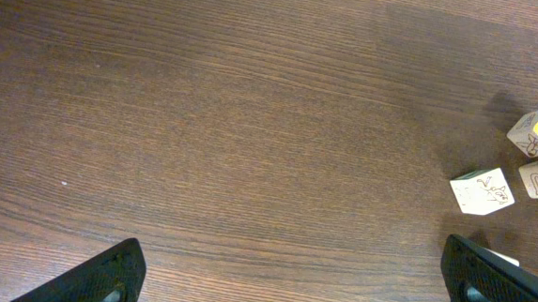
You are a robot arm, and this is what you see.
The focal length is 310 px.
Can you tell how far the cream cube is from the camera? About 24.4 cm
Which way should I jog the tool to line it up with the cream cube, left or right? Right
